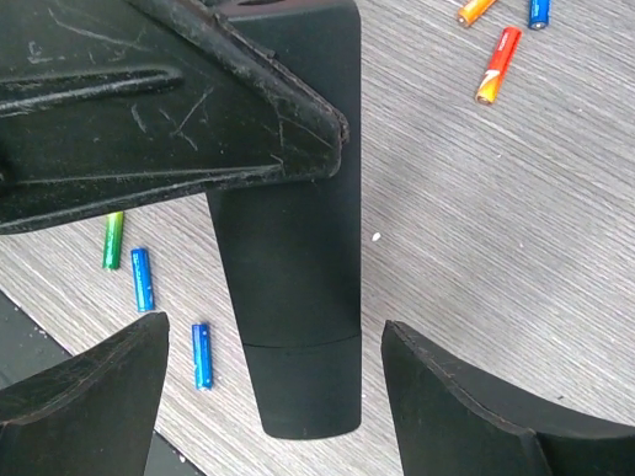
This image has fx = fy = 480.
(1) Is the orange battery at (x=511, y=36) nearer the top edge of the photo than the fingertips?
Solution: Yes.
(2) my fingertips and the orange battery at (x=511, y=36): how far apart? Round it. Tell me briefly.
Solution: Straight-line range from the fingertips to the orange battery at (x=511, y=36): 23 cm.
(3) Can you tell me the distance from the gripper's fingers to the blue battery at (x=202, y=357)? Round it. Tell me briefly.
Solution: Distance from the claw tips to the blue battery at (x=202, y=357) is estimated at 17 cm.
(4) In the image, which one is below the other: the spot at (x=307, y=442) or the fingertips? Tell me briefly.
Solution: In the image, the spot at (x=307, y=442) is below the fingertips.
